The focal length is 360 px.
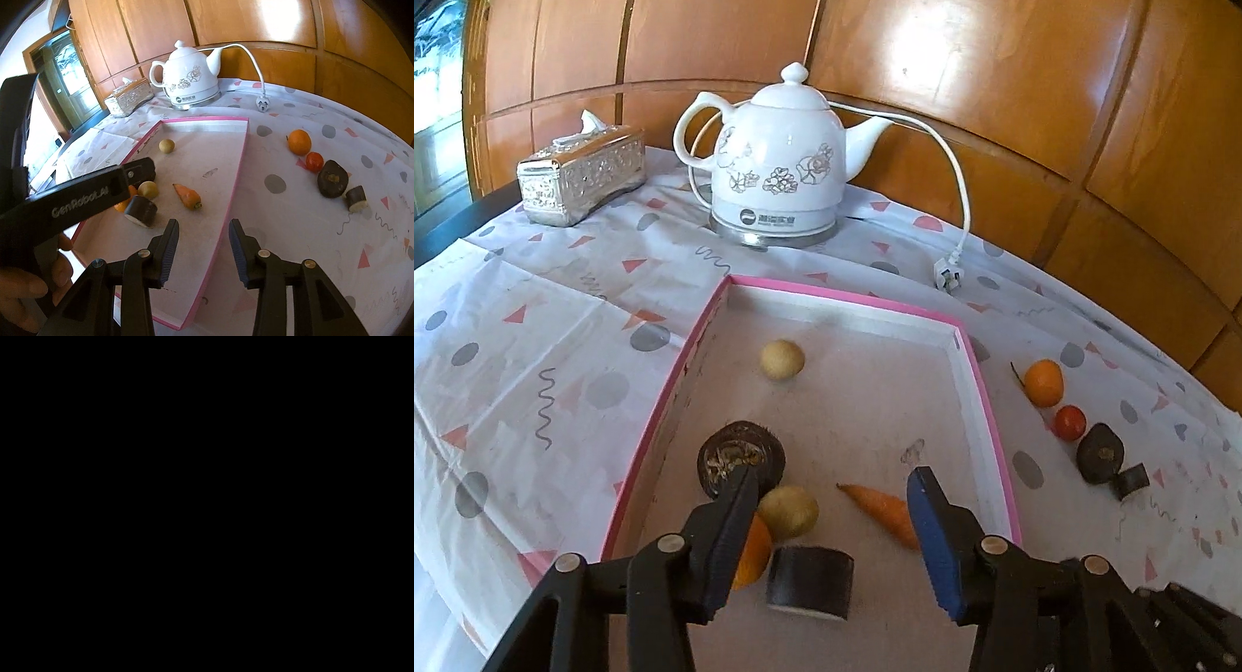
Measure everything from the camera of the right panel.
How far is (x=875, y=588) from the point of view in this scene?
0.456 ft

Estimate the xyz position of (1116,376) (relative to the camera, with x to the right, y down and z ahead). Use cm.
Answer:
(32.3, 3.6, 31.2)

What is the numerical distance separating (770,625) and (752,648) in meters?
0.01

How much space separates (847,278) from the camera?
33.3cm

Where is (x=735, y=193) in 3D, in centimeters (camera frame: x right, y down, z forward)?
(-9.1, -14.5, 33.7)

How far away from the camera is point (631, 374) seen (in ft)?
0.70

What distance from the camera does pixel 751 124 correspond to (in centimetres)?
30.4

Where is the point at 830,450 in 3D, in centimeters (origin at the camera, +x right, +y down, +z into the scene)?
(0.2, 6.4, 19.6)

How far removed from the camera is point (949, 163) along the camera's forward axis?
41.8 cm

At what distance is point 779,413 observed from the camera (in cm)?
20.8

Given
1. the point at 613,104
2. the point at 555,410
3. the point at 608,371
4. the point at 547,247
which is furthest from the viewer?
the point at 613,104

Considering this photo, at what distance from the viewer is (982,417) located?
20.6 cm

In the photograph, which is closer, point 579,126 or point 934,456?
point 934,456

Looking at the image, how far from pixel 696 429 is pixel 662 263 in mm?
194

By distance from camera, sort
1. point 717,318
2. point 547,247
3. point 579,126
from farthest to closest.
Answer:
point 579,126 → point 547,247 → point 717,318

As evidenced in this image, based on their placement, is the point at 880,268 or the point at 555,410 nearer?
the point at 555,410

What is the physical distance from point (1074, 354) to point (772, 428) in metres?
0.32

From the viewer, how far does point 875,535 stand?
6.32 inches

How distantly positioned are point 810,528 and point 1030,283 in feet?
1.43

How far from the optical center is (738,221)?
35.7 centimetres

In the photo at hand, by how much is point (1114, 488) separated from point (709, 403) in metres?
0.32

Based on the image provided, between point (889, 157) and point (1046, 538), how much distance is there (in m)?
0.46

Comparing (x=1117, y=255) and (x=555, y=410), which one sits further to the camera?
(x=1117, y=255)
